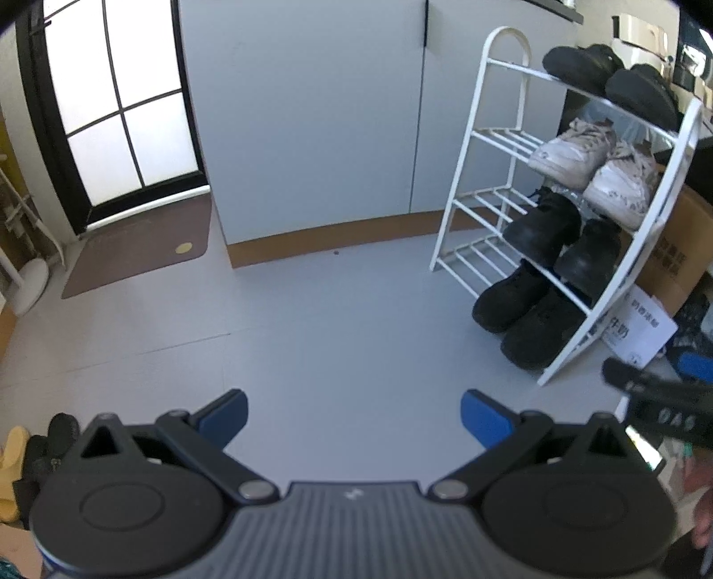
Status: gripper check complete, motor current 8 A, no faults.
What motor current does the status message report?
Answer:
8 A
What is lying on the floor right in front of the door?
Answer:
A brown doormat.
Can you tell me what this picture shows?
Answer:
A gripper with blue-padded jaws is held over a pale grey floor in a room with a white rack of shoes, plain cabinets and a dark-framed door with a mat by it.
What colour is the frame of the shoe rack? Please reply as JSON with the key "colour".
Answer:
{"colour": "white"}
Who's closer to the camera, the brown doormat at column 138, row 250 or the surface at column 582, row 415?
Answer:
the surface at column 582, row 415
